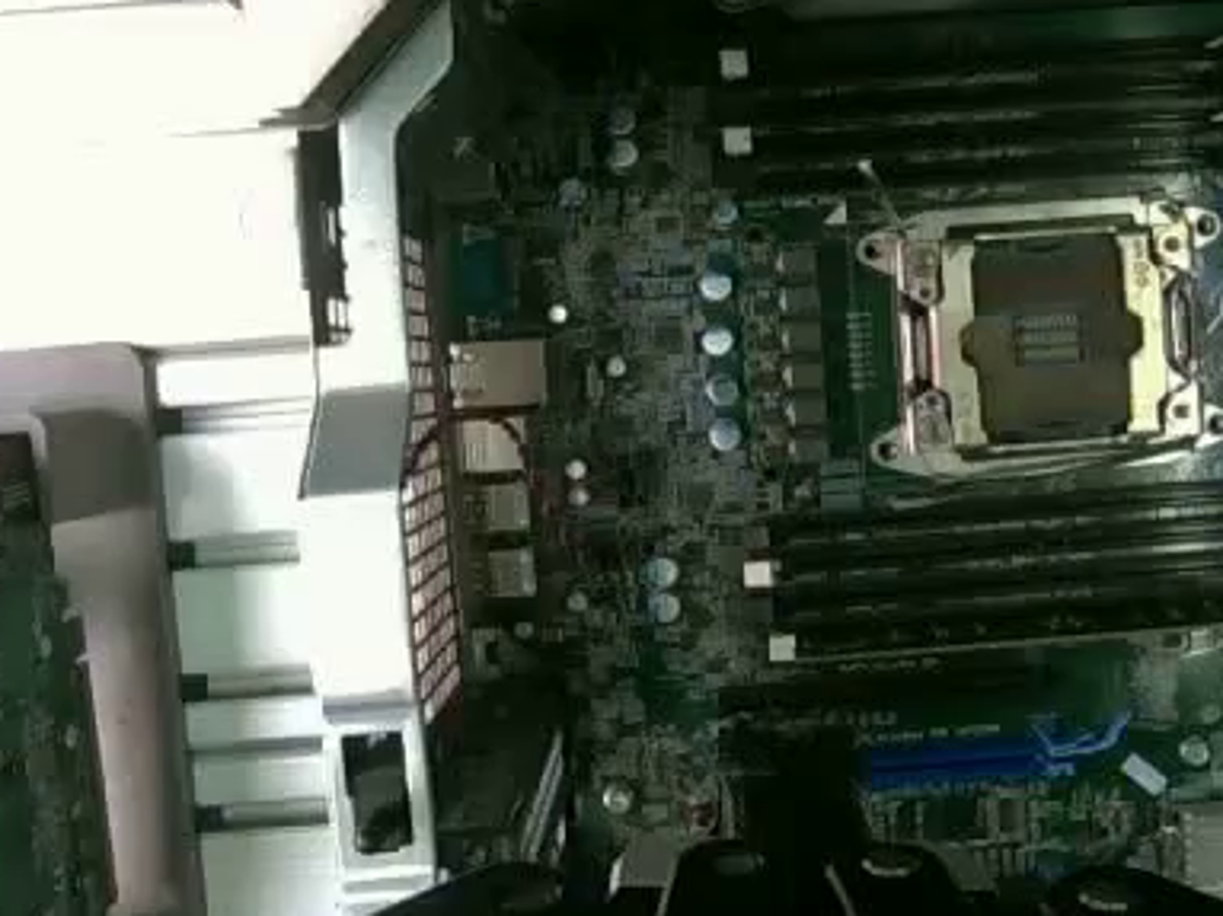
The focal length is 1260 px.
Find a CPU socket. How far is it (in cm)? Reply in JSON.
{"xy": [1048, 346], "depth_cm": 34.8}
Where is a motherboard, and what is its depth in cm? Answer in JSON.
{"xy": [1020, 406], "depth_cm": 34.8}
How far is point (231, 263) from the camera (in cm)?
36.3
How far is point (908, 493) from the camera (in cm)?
35.0
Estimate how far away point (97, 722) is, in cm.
35.1
